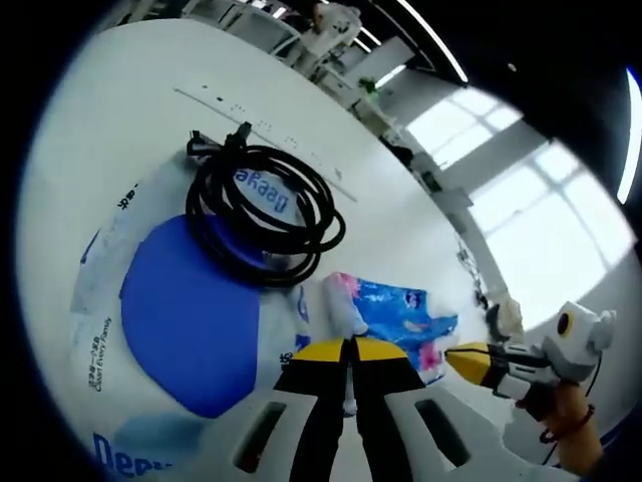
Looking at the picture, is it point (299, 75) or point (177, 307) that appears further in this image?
point (299, 75)

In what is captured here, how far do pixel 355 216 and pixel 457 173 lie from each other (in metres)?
2.815

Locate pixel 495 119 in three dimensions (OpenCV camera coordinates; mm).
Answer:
(2301, -1933, 2181)

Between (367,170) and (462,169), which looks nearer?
(367,170)

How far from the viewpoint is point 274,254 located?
0.439 feet

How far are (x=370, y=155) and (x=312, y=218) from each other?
42.3 centimetres

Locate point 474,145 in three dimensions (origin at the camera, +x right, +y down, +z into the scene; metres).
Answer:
(1.897, -1.475, 2.388)

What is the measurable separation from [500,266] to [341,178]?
2172 millimetres

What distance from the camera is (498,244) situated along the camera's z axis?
71.68 inches

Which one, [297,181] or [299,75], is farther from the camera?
[299,75]

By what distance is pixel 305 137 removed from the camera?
11.21 inches

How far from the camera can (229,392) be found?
0.220 feet

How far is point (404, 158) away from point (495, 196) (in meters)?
1.170

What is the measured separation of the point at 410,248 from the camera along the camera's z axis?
0.362 m

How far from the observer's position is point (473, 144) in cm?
239.7

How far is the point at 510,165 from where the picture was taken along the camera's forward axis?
187.4 cm

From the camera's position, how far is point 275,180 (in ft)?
0.505
